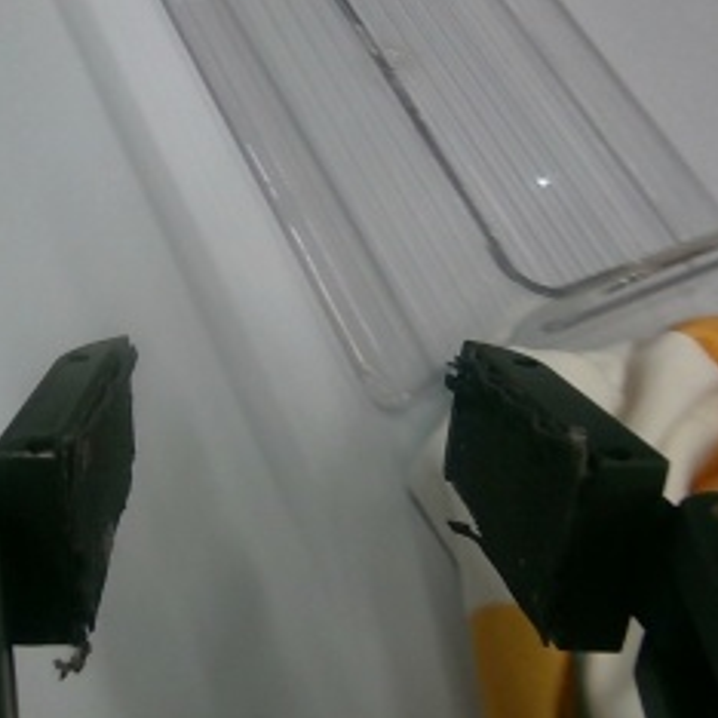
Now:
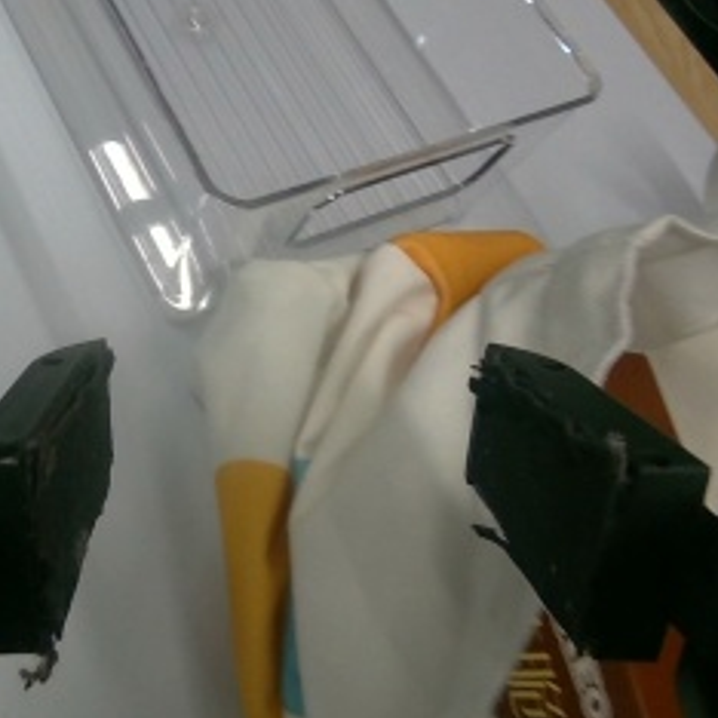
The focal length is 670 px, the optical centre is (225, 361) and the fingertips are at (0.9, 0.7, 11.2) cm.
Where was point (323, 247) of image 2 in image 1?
[574, 334]
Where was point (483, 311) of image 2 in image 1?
out of view
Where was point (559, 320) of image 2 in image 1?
out of view
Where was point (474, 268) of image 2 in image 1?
out of view
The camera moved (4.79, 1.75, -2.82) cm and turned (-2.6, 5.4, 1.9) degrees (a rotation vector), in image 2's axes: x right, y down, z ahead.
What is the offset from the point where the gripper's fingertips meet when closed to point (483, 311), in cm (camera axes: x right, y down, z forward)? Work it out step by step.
Same point in image 1: out of view, so can't triangulate
Depth by eye ≈ 17.3 cm
Right of the camera = (x − centre x) × depth ÷ focal length = (483 − 225) × 17.3 ÷ 670 = 6.7 cm
Down from the camera = (y − centre y) × depth ÷ focal length = (311 − 361) × 17.3 ÷ 670 = -1.3 cm
From the fingertips = (right, down, depth) − fingertips = (6.7, -1.3, 17.3) − (0.9, 0.7, 11.2) = (5.8, -2.0, 6.1) cm
Would the fingertips close on that exact spot? no
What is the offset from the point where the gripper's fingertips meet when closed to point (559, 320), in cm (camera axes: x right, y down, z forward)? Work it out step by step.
Same point in image 1: out of view, so can't triangulate
Depth by eye ≈ 15.0 cm
Right of the camera = (x − centre x) × depth ÷ focal length = (559 − 225) × 15.0 ÷ 670 = 7.5 cm
Down from the camera = (y − centre y) × depth ÷ focal length = (320 − 361) × 15.0 ÷ 670 = -0.9 cm
From the fingertips = (right, down, depth) − fingertips = (7.5, -0.9, 15.0) − (0.9, 0.7, 11.2) = (6.6, -1.6, 3.8) cm
Would the fingertips close on that exact spot? no
